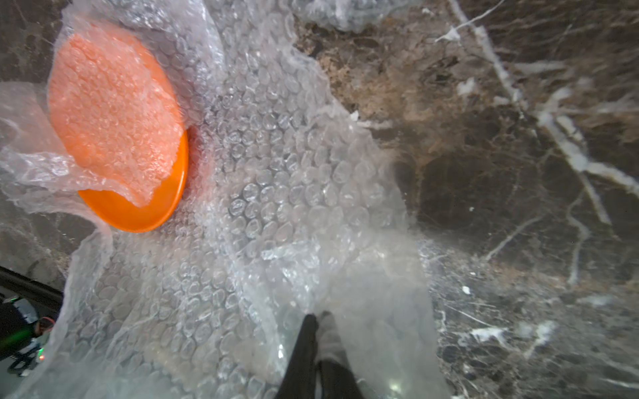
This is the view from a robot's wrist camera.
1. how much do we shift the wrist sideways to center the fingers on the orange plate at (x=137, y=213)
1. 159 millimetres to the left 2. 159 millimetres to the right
1
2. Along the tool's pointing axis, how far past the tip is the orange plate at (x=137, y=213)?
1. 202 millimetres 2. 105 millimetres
2
